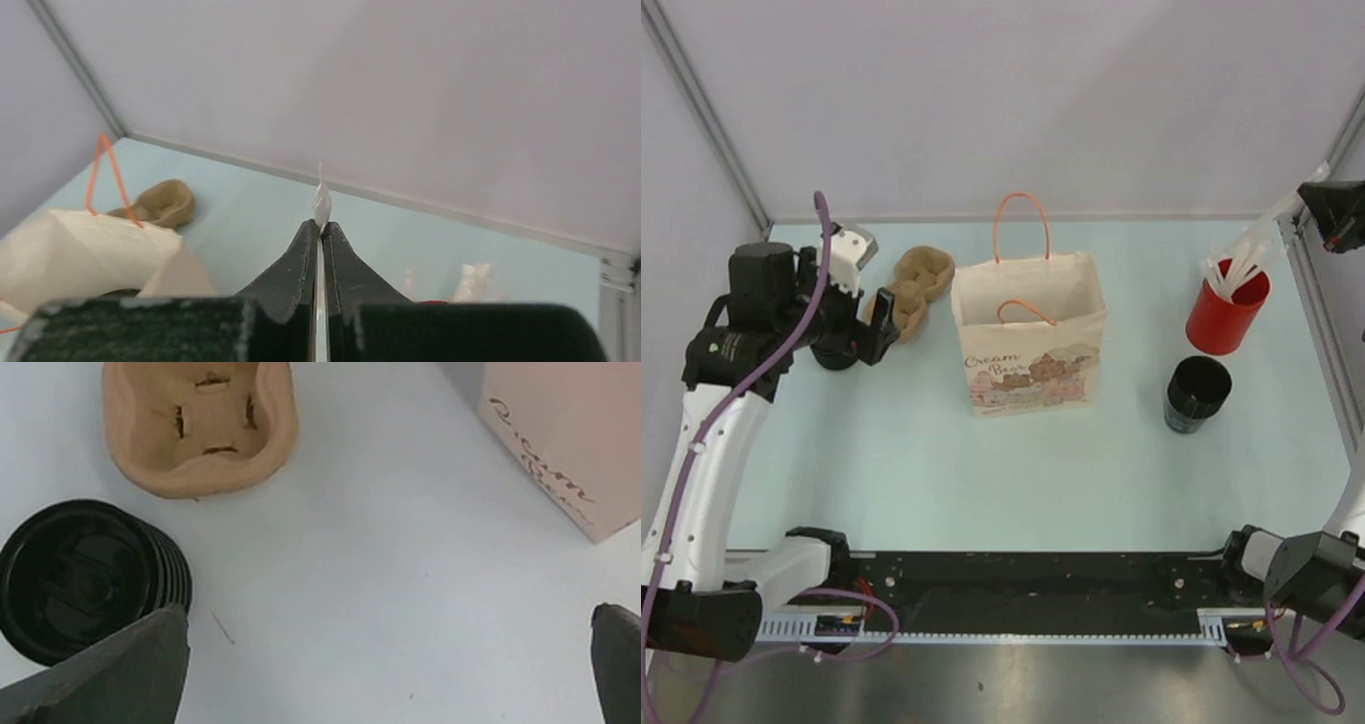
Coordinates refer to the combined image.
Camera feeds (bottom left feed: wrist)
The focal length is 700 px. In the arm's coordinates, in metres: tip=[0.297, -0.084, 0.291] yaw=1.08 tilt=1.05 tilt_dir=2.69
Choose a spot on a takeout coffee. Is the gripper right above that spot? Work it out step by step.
Takeout coffee: at (88, 583)
Going straight down, the gripper lands at: (424, 645)
Offset right in the picture: about -0.182 m
Offset up in the picture: about 0.033 m
Picture right, in the arm's axes = (cos(yaw), sin(yaw)) = (cos(1.08), sin(1.08)) = (0.471, 0.882)
Picture up, in the arm's axes = (-sin(yaw), cos(yaw)) = (-0.882, 0.471)
Move = offset right * picture right + offset up * picture up = -0.182 * (0.471, 0.882) + 0.033 * (-0.882, 0.471) = (-0.115, -0.145) m
Goal = tip + move = (0.297, -0.084) + (-0.115, -0.145) = (0.182, -0.229) m
Distance to move = sqrt((-0.115)^2 + (-0.145)^2) = 0.185 m
Lined up (within 0.02 m)? 0.185 >= 0.02, so no
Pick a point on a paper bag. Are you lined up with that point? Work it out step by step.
Paper bag: at (602, 375)
Going straight down, the gripper lands at: (424, 645)
Offset right in the picture: about 0.072 m
Offset up in the picture: about 0.093 m
Picture right, in the arm's axes = (cos(yaw), sin(yaw)) = (cos(1.08), sin(1.08)) = (0.471, 0.882)
Picture up, in the arm's axes = (-sin(yaw), cos(yaw)) = (-0.882, 0.471)
Move = offset right * picture right + offset up * picture up = 0.072 * (0.471, 0.882) + 0.093 * (-0.882, 0.471) = (-0.048, 0.107) m
Goal = tip + move = (0.297, -0.084) + (-0.048, 0.107) = (0.249, 0.023) m
Distance to move = sqrt((-0.048)^2 + 0.107^2) = 0.117 m
Lined up (within 0.02 m)? 0.117 >= 0.02, so no
